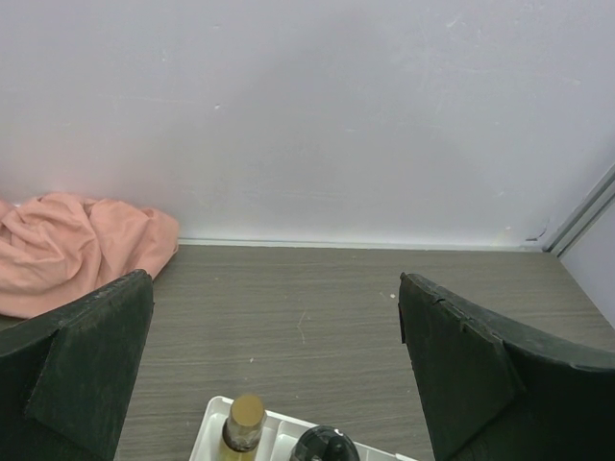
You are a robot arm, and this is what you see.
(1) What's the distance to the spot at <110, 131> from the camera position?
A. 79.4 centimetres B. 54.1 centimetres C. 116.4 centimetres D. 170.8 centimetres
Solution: B
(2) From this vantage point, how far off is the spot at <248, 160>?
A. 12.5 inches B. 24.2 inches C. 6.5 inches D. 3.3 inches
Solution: B
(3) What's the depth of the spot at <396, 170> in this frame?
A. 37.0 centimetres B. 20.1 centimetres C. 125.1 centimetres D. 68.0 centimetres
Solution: D
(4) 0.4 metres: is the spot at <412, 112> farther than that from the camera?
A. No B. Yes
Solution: B
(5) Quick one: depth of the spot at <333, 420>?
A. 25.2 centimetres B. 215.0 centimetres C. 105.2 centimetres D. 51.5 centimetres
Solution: D
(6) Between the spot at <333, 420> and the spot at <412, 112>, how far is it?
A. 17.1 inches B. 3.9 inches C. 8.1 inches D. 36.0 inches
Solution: A
